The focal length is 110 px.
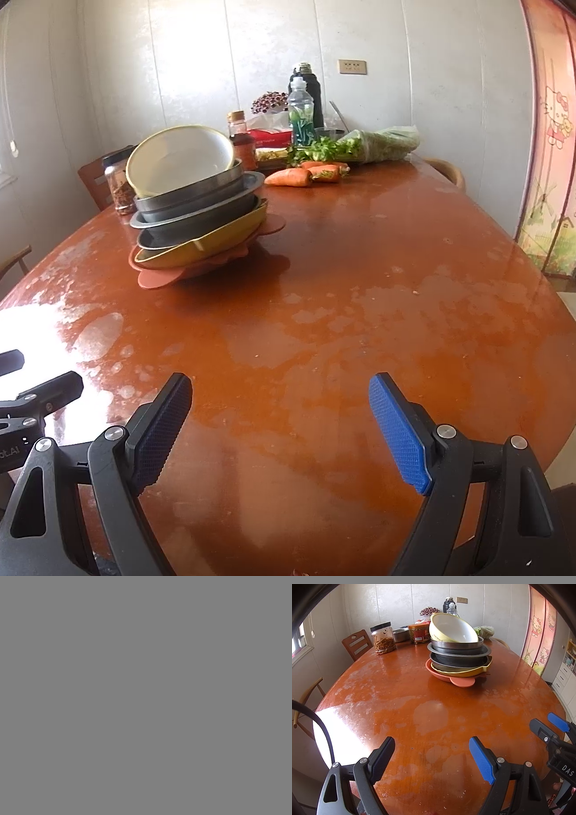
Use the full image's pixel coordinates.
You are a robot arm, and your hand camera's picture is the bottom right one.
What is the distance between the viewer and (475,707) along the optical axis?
18.2 centimetres

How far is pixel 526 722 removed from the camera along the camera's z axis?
15.1 cm

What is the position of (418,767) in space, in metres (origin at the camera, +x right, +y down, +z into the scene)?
(-0.018, 0.075, 0.122)

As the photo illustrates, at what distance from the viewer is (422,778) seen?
112 millimetres

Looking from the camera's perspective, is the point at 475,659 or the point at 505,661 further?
the point at 505,661

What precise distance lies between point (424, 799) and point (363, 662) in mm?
510

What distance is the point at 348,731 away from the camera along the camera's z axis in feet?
0.515

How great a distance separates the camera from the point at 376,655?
0.402 metres

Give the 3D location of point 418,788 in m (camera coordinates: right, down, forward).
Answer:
(-0.017, 0.095, 0.104)

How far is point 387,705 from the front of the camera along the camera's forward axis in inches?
7.60

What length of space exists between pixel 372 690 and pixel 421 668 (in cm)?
13.9

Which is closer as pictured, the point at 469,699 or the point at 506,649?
the point at 469,699

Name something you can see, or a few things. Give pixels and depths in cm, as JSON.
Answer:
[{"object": "jar", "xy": [383, 638], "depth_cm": 34.5}, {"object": "cream bowl", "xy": [451, 628], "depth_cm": 20.5}]

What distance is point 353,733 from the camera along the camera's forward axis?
15.4 cm

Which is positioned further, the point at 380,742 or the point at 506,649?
the point at 506,649

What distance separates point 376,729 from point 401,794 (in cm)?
10.9

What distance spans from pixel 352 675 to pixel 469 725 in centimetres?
40.5

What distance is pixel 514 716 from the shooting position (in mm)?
163
